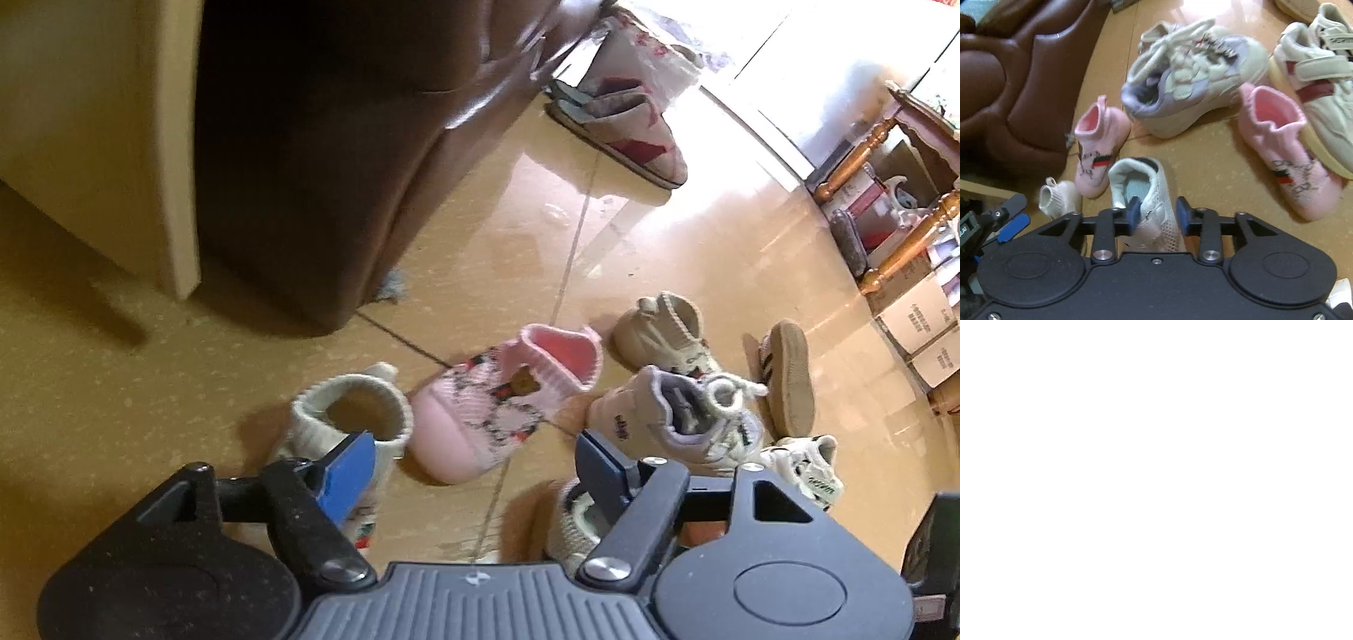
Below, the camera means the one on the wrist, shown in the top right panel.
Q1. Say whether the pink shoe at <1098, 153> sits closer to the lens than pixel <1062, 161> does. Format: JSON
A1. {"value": true}

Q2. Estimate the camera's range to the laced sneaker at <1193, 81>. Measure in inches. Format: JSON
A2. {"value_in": 6.2}

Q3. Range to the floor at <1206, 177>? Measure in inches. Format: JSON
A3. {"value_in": 8.1}

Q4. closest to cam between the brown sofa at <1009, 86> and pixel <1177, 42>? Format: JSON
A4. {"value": "pixel <1177, 42>"}

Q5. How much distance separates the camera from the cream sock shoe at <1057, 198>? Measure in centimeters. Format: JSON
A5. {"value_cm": 24.4}

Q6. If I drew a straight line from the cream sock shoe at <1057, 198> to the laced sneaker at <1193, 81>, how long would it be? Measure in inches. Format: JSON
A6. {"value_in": 9.4}

